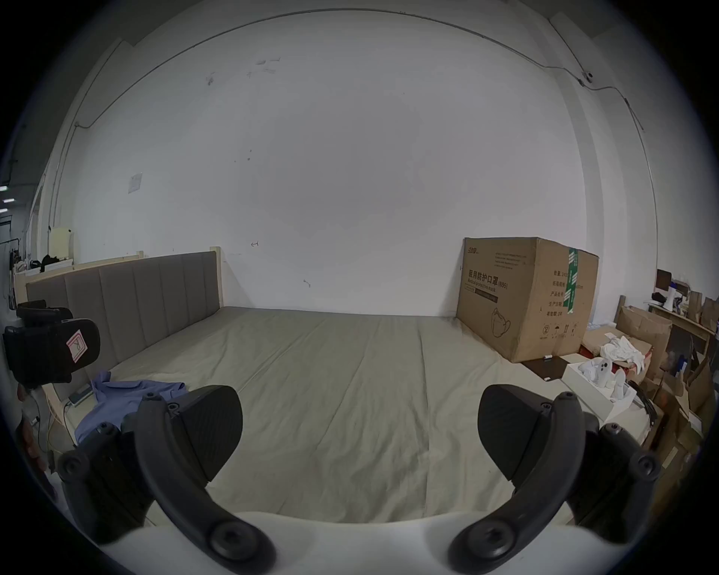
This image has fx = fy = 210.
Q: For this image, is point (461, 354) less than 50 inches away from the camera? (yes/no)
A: yes
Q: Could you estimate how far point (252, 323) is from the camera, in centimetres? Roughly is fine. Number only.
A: 96
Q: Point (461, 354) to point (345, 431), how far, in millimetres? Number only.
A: 563
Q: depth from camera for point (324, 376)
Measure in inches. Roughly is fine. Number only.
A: 24
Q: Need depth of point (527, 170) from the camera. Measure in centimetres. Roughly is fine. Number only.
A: 104
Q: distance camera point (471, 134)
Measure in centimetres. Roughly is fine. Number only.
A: 101
